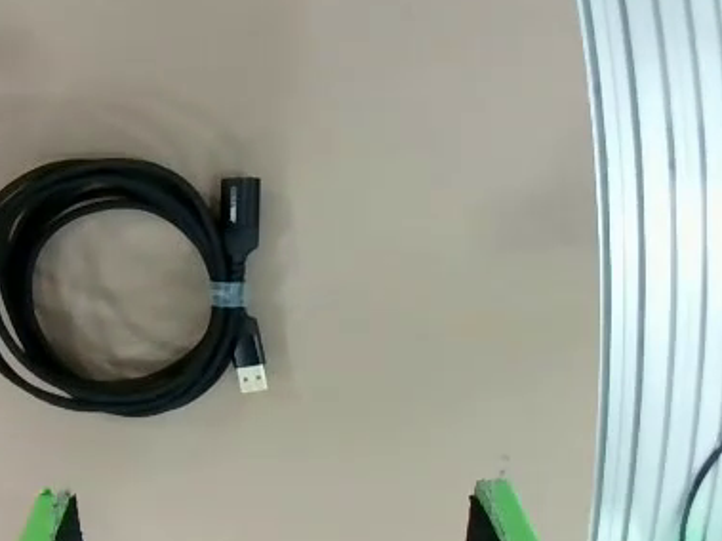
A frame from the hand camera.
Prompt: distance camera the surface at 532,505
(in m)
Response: 0.352

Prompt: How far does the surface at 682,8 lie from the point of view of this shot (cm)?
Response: 46.5

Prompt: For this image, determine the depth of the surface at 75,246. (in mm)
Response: 300

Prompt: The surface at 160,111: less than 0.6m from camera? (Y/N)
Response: Y

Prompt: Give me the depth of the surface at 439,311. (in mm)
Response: 327

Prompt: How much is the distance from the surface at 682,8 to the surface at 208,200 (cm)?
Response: 39.3

